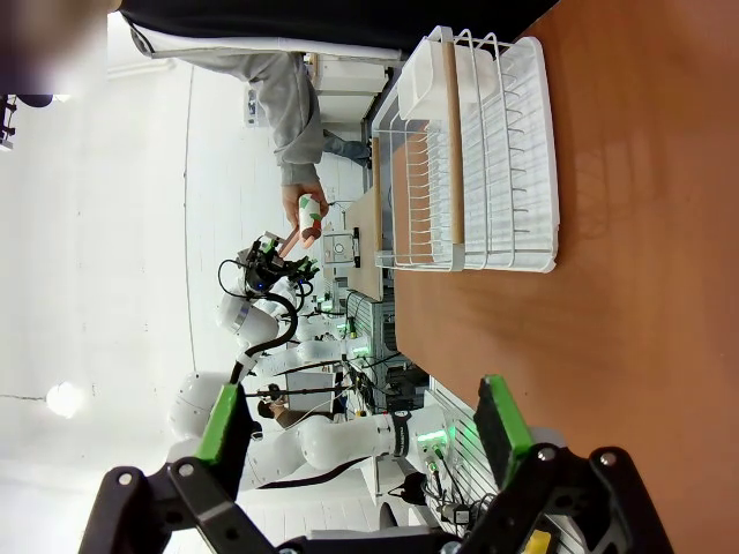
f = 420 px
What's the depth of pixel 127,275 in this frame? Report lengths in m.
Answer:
2.900 metres
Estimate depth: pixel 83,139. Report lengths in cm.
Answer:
277.8 centimetres
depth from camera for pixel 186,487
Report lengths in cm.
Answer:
8.6 centimetres
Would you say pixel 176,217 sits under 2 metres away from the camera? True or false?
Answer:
False
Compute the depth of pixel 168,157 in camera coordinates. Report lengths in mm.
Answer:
2965 millimetres
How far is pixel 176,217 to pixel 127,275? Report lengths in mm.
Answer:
601 millimetres
